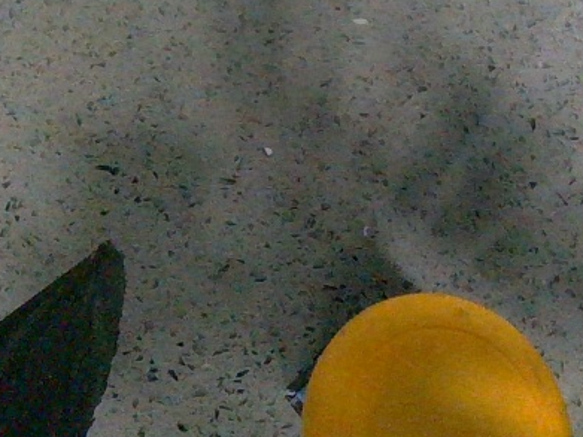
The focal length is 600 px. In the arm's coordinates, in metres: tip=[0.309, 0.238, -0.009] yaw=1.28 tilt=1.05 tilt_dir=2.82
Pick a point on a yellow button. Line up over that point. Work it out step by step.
Yellow button: at (437, 404)
Where the gripper would land: (325, 340)
Error right in the image ≈ 0.007 m
Error up in the image ≈ -0.023 m
Image right, in the arm's axes = (cos(yaw), sin(yaw)) = (cos(1.28), sin(1.28)) = (0.287, 0.958)
Image up, in the arm's axes = (-sin(yaw), cos(yaw)) = (-0.958, 0.287)
Move = error right · image right + error up · image up = 0.007 · (0.287, 0.958) + (-0.023) · (-0.958, 0.287) = (0.024, 0.000) m
New position = tip + move = (0.309, 0.238) + (0.024, 0.000) = (0.333, 0.238) m
Distance to move = √(0.024² + 0.000²) = 0.024 m
Lined up to begin with (within 0.02 m)? 0.024 ≥ 0.02, so no
